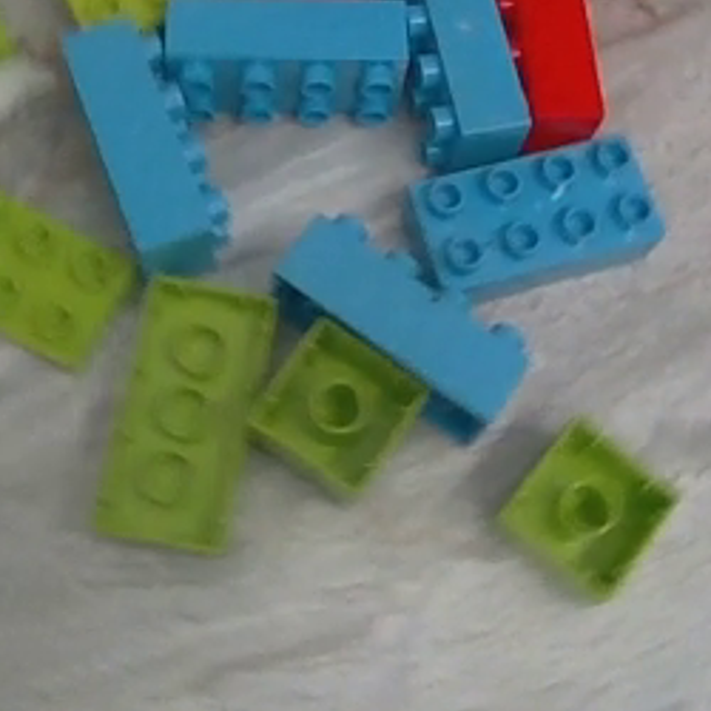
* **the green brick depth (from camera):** 10.6 inches
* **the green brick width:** 1.2 inches
